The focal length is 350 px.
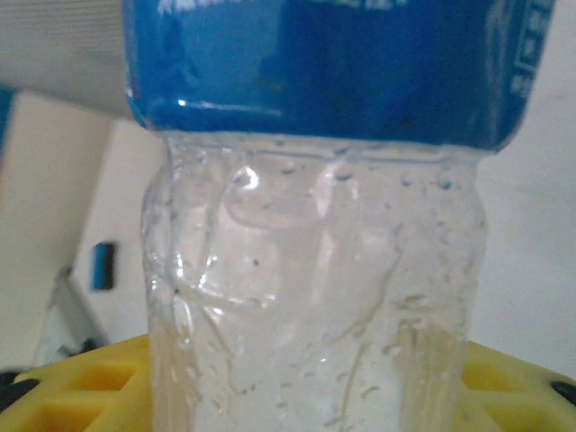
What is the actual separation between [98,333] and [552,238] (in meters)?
0.554

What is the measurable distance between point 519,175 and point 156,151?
1.374 feet

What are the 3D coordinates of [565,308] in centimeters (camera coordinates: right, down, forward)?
(13.5, 4.4, 16.9)

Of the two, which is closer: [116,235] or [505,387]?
[505,387]

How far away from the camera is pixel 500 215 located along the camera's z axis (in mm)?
193

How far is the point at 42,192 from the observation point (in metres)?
0.608

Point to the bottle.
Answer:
[315, 296]

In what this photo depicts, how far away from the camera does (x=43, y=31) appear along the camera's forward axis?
0.192 m

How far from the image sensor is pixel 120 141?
1.847 feet

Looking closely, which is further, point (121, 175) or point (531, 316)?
point (121, 175)

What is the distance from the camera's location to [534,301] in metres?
0.177

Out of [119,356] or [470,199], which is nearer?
[119,356]

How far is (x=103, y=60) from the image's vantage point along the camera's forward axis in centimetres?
22.1

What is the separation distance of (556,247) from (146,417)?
7.76 inches

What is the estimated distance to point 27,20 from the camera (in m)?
0.184

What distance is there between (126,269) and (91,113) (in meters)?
0.309

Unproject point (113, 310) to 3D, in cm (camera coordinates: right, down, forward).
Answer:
(-24.2, 13.2, 49.4)

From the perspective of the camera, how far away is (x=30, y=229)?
61.6 cm
